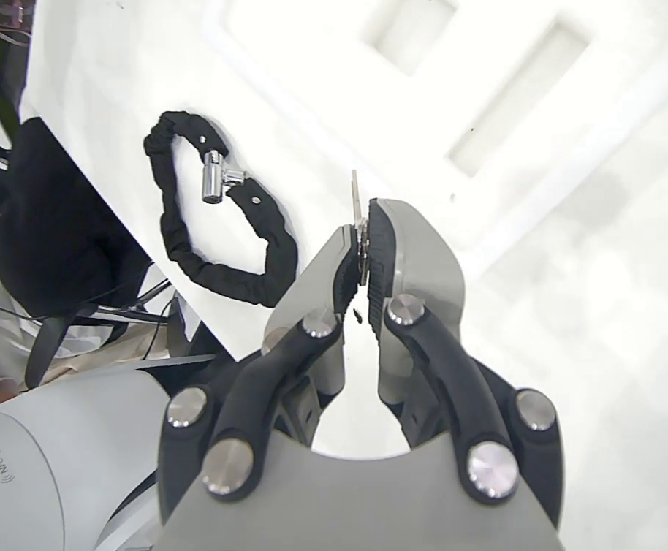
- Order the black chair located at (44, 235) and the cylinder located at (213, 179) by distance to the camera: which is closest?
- the cylinder
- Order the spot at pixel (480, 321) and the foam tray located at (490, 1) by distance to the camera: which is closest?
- the foam tray located at (490, 1)
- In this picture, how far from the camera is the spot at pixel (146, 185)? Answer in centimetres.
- 45.4 cm
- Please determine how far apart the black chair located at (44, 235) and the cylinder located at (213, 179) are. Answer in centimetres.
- 39.9 cm
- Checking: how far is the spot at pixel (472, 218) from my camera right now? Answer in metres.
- 0.205 m
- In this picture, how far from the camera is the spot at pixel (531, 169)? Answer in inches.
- 7.1 in
